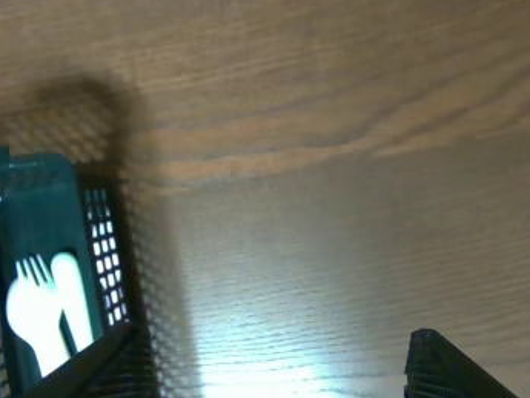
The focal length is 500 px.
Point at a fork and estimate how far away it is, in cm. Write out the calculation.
Position in the image: (31, 294)
Endpoints: (10, 324), (60, 310)
Size in the image = √((60 − 10)² + (324 − 310)²) = 52 px
Real size ≈ 4.1 cm
Depth = focal length × real size ÷ size in the image = 500 × 4.1 ÷ 52 = 39.4 cm
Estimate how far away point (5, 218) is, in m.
0.397
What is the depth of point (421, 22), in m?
0.365
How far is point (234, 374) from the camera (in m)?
0.384
